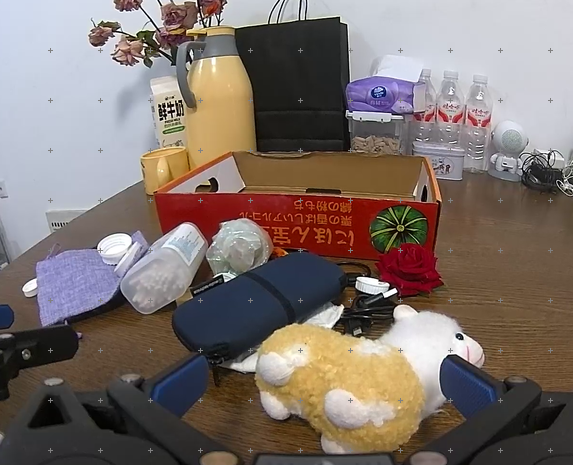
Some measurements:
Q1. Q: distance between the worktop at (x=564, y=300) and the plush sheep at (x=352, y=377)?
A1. 0.268 m

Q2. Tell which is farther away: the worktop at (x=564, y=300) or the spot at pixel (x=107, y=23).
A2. the spot at pixel (x=107, y=23)

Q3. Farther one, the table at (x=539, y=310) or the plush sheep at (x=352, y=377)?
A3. the table

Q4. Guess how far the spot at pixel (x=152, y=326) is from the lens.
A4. 0.291 m

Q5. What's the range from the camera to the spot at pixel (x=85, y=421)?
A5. 0.061 m

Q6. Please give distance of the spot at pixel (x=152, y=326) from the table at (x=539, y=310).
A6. 0.354 m

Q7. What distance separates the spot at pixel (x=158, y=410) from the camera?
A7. 0.070 m

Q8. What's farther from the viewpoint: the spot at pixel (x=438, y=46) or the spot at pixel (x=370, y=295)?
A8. the spot at pixel (x=438, y=46)

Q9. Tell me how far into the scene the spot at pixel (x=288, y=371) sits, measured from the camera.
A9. 0.177 m

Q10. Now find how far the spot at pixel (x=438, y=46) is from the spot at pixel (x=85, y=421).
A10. 0.843 m

